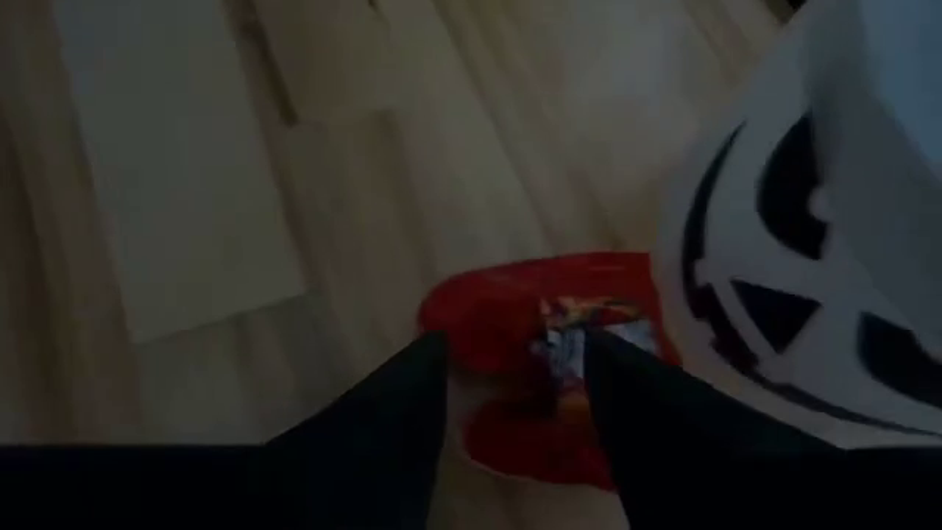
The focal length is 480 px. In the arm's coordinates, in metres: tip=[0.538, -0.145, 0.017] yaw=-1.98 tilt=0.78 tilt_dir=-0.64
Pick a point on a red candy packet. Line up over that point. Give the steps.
Red candy packet: at (552, 361)
Spot straight below the gripper: (512, 356)
Error right in the image ≈ 0.009 m
Error up in the image ≈ -0.001 m
Image right, in the arm's axes = (cos(yaw), sin(yaw)) = (cos(-1.98), sin(-1.98)) = (-0.398, -0.917)
Image up, in the arm's axes = (-sin(yaw), cos(yaw)) = (0.917, -0.398)
Move = error right × image right + error up × image up = 0.009 × (-0.398, -0.917) + (-0.001) × (0.917, -0.398) = (-0.004, -0.008) m
Goal = tip + move = (0.538, -0.145) + (-0.004, -0.008) = (0.534, -0.153) m
Distance to move = √((-0.004)² + (-0.008)²) = 0.009 m
Lined up before moving (within 0.02 m)? 0.009 < 0.02, so yes
